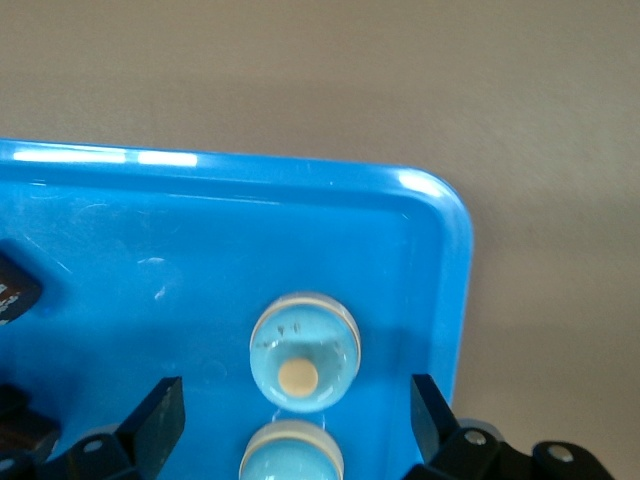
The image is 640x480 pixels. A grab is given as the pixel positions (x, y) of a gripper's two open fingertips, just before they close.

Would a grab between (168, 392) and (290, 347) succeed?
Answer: No

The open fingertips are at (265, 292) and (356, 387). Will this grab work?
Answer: Yes

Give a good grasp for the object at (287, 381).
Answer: [[237, 321], [375, 365]]

